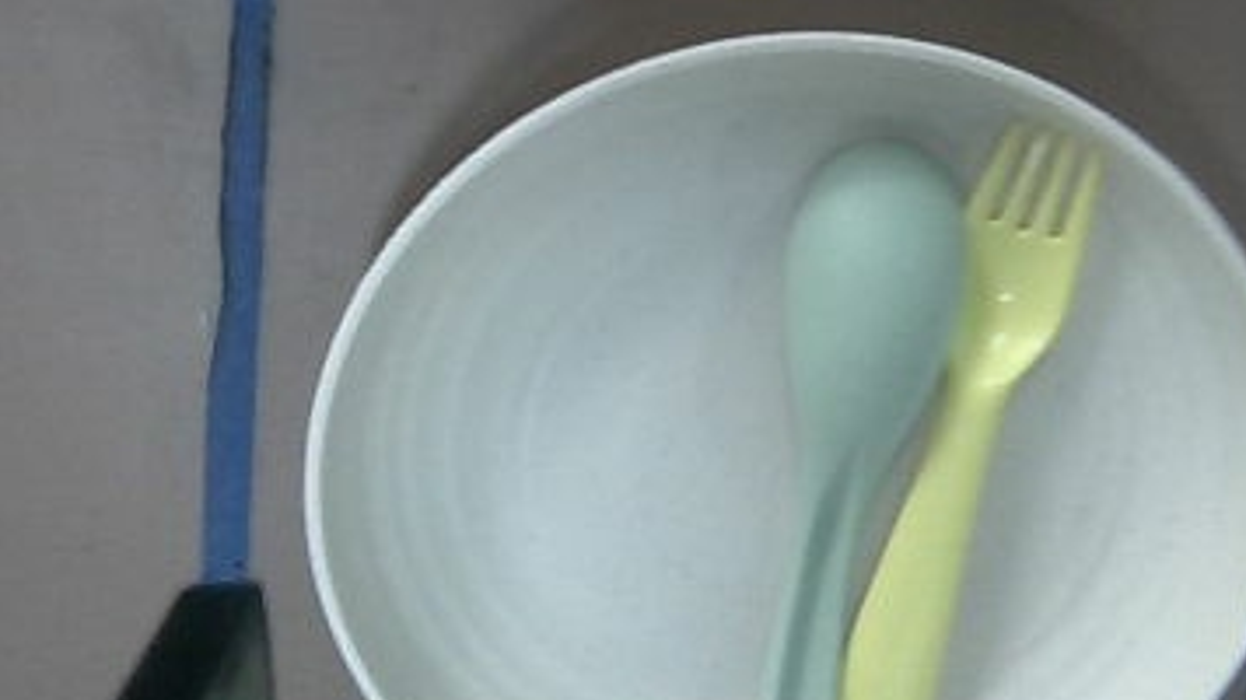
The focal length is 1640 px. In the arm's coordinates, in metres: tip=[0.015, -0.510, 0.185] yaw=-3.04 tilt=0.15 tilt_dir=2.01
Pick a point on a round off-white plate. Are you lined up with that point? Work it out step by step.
Round off-white plate: at (554, 509)
Where the gripper would land: (671, 110)
Offset right in the image ≈ -0.026 m
Offset up in the image ≈ -0.088 m
Image right, in the arm's axes = (cos(yaw), sin(yaw)) = (cos(-3.04), sin(-3.04)) = (-0.995, -0.101)
Image up, in the arm's axes = (-sin(yaw), cos(yaw)) = (0.101, -0.995)
Move = offset right · image right + offset up · image up = -0.026 · (-0.995, -0.101) + (-0.088) · (0.101, -0.995) = (0.017, 0.090) m
Target = tip + move = (0.015, -0.510) + (0.017, 0.090) = (0.032, -0.420) m
Distance to move = √(0.017² + 0.090²) = 0.092 m
Lined up (within 0.02 m)? 0.092 ≥ 0.02, so no
